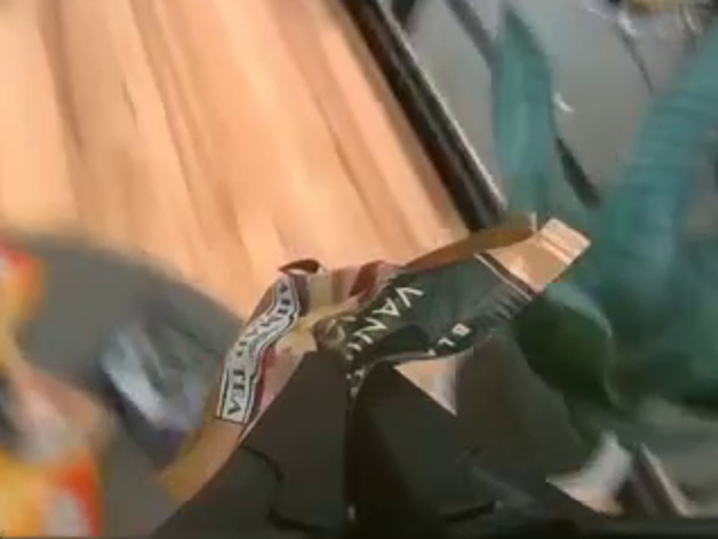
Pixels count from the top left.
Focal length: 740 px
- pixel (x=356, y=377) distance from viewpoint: 4 inches
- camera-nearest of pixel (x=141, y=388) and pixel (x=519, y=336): Pixel (x=519, y=336)
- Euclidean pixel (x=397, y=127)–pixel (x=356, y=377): 18 inches
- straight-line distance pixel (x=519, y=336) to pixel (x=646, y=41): 94 inches
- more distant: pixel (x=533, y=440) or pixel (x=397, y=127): Pixel (x=397, y=127)
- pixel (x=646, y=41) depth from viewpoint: 94 inches
